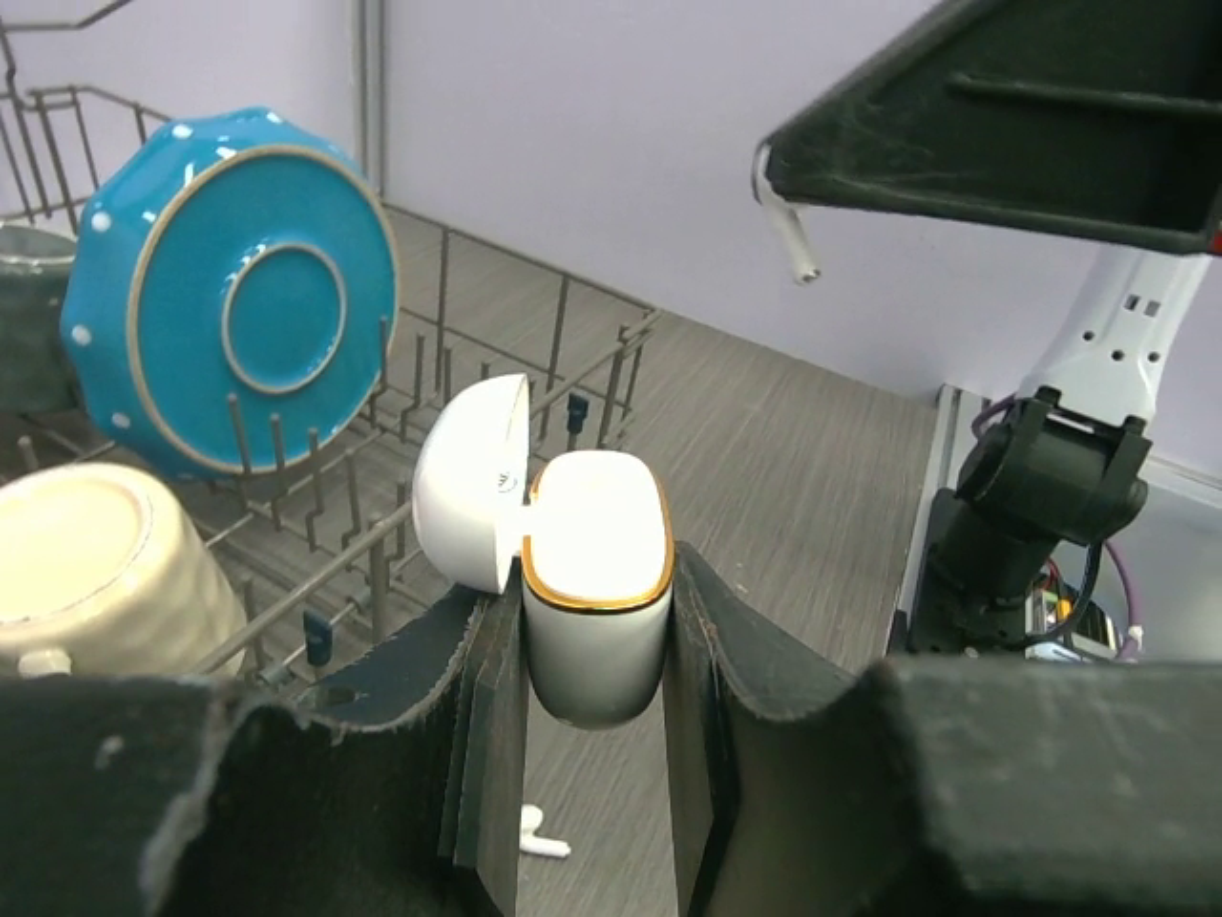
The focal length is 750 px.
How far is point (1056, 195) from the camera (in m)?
0.139
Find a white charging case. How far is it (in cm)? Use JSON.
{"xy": [587, 533], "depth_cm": 11.4}
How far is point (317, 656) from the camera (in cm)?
26.8
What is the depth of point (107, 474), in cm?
28.6
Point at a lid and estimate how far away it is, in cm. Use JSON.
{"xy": [468, 486], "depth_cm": 10.1}
